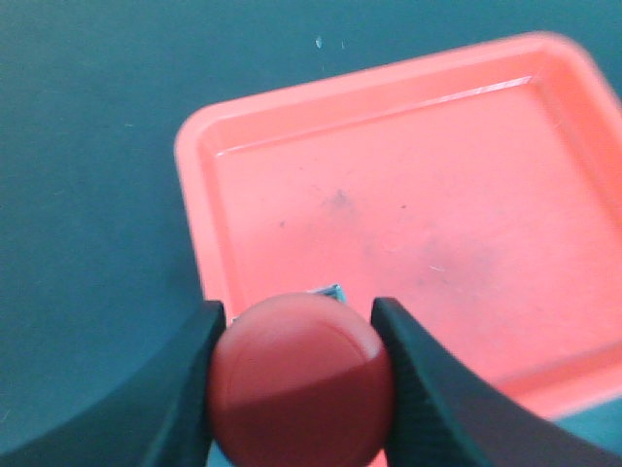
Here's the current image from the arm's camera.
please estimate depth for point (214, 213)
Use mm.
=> 350 millimeters
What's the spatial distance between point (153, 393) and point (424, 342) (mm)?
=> 50 millimeters
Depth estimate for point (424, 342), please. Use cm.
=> 9 centimeters
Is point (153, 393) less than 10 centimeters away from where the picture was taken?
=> Yes
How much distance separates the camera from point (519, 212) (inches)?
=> 14 inches
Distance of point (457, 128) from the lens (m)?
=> 0.39 meters
